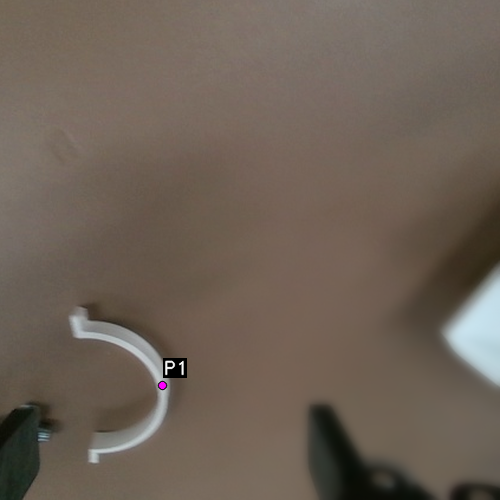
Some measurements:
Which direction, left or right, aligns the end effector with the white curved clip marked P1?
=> left
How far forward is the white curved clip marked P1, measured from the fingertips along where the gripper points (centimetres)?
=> 32.1
